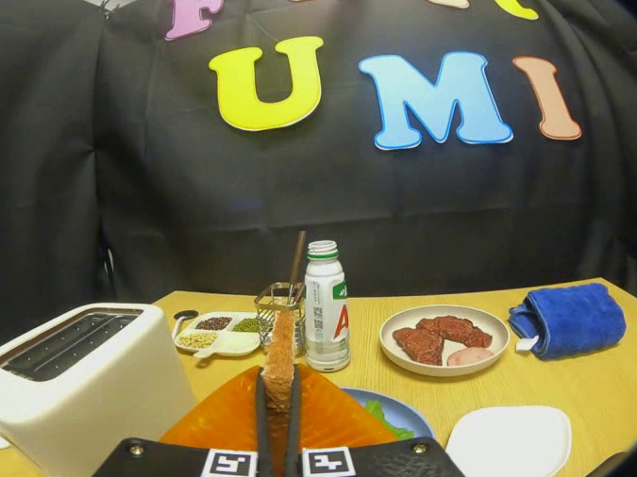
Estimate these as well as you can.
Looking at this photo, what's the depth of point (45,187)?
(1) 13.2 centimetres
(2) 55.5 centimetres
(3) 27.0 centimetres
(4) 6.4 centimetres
2
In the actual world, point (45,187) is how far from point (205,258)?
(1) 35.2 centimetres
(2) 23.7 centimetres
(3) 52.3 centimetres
3
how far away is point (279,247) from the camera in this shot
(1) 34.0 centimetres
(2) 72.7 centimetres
2
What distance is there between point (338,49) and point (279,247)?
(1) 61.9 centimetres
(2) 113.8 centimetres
1
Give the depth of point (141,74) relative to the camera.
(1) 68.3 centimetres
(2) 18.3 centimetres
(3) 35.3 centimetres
1
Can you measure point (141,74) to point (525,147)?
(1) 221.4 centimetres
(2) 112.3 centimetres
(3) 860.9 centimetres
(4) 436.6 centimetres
2
